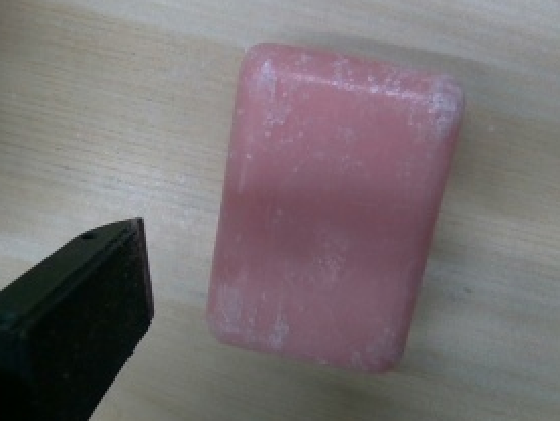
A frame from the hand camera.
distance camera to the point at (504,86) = 11.6cm
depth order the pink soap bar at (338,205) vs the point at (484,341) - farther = the point at (484,341)
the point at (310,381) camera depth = 14.5cm
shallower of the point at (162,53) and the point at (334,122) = the point at (334,122)
